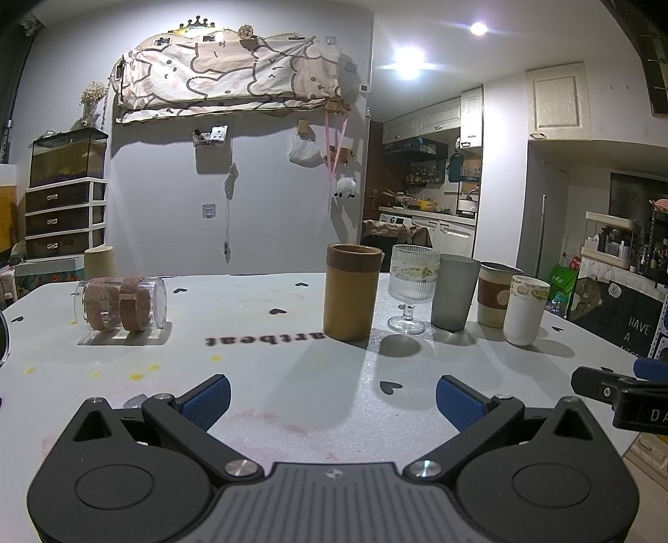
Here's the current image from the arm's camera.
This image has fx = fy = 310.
Q1. Which object lies further away from the lens, the tan cylinder at [352, 292] or the brown-banded cup at [495, 294]?
A1. brown-banded cup

Q2. Give the 3D distance separating the beige cup at [100, 260] and the white table at [267, 368]. (Unit: m) Digits only.
A2. 0.348

Q3. Measure how far the brown-banded cup at [495, 294] and pixel [173, 390] are from each other. (Unit: m) Digits only.
A3. 0.483

Q4. What's the straight distance from the tan cylinder at [352, 292] over to the white cup at [523, 309] in m? Digits only.
A4. 0.258

Q5. Distance of the white cup at [523, 309] from the lens in m? Digits only.
A5. 0.400

